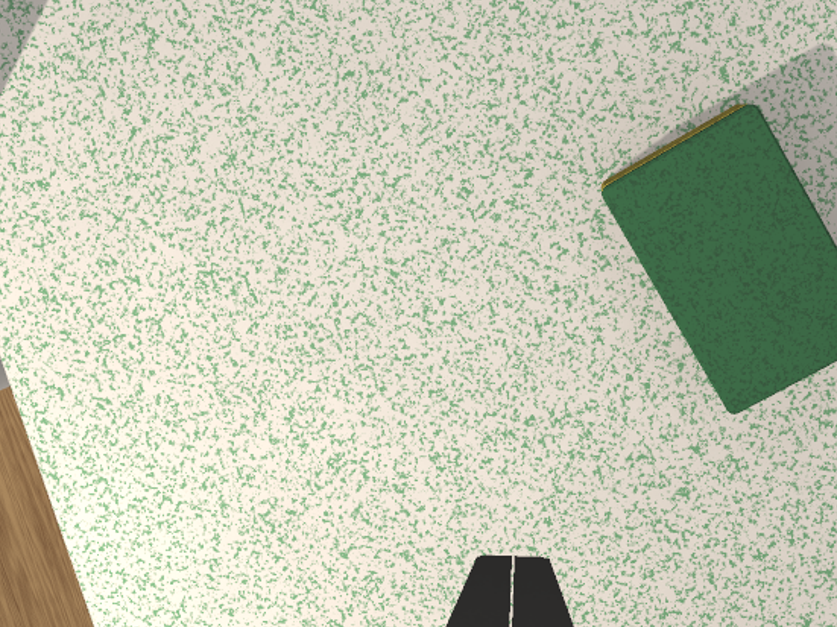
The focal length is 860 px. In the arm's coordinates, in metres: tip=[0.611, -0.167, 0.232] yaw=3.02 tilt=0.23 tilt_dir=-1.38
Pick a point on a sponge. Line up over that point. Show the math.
Sponge: pixel (742, 257)
Going straight down, the gripper lands at: (556, 309)
Offset right in the image ≈ 0.063 m
Offset up in the image ≈ 0.029 m
Image right, in the arm's axes = (cos(yaw), sin(yaw)) = (cos(3.02), sin(3.02)) = (-0.993, 0.121)
Image up, in the arm's axes = (-sin(yaw), cos(yaw)) = (-0.121, -0.993)
Move = offset right · image right + offset up · image up = 0.063 · (-0.993, 0.121) + 0.029 · (-0.121, -0.993) = (-0.066, -0.021) m
Target = tip + move = (0.611, -0.167) + (-0.066, -0.021) = (0.545, -0.188) m
Length of the move = √((-0.066)² + (-0.021)²) = 0.069 m
Lined up to begin with (within 0.02 m)? 0.069 ≥ 0.02, so no
